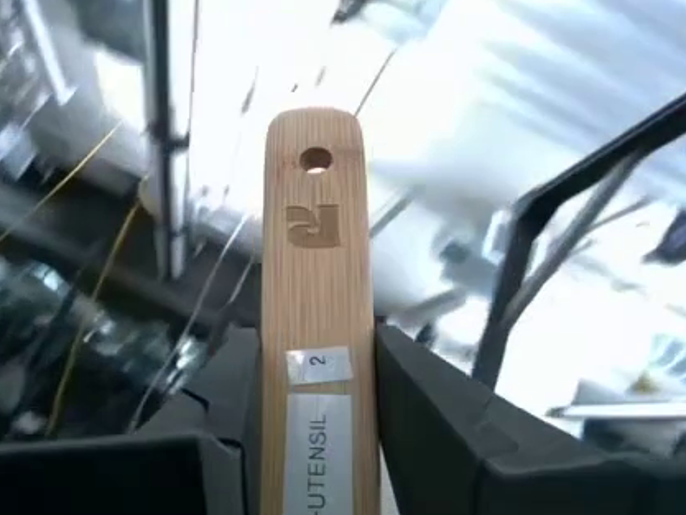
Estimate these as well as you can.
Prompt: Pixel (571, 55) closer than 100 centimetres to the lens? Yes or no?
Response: no

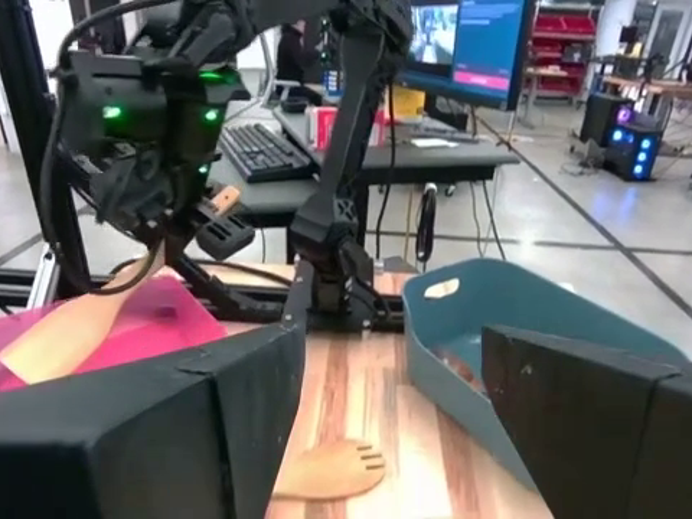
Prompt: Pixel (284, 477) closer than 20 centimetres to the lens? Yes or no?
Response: no

